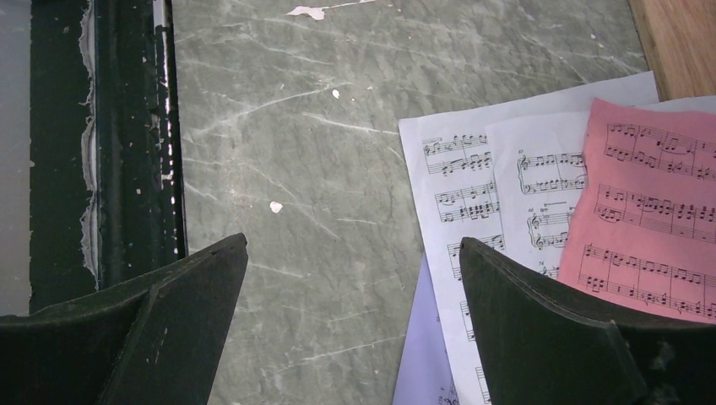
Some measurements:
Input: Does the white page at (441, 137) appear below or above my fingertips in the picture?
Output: Above.
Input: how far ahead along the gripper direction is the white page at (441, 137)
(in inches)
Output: Around 6 in.
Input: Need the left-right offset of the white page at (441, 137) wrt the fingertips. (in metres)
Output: Right by 0.07 m.
